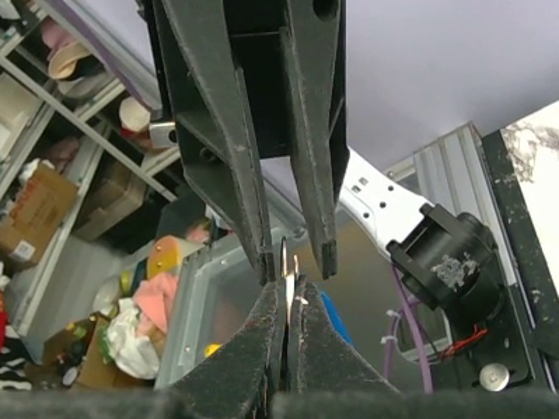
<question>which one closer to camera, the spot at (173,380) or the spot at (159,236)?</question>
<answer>the spot at (173,380)</answer>
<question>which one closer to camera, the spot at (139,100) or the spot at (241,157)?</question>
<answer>the spot at (241,157)</answer>
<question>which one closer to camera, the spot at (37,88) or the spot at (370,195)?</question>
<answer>the spot at (370,195)</answer>
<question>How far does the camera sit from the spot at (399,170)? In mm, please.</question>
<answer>about 812 millimetres</answer>
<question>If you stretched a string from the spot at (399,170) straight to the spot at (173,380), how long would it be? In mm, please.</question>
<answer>about 477 millimetres</answer>
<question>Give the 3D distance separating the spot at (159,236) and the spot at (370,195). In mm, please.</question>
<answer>about 2299 millimetres</answer>
